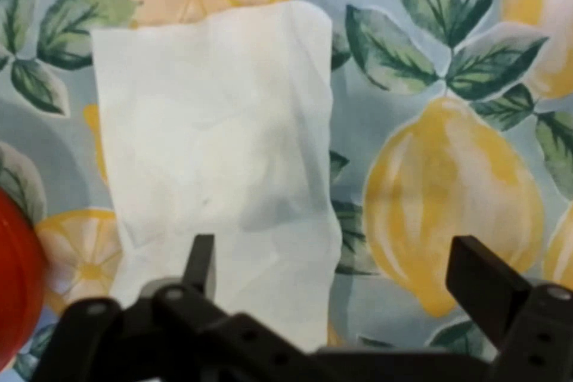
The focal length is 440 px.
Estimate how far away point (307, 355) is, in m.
0.087
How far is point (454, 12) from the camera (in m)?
0.170
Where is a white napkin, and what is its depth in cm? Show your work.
Location: (215, 96)
Endpoints: (108, 184), (328, 174)
Apparent span = √((328 − 108)² + (184 − 174)²) = 220 px
Physical span ≈ 9.7 cm
Distance = focal length × physical span ÷ apparent span = 440 × 9.7 ÷ 220 = 19.4 cm
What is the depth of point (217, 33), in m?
0.185
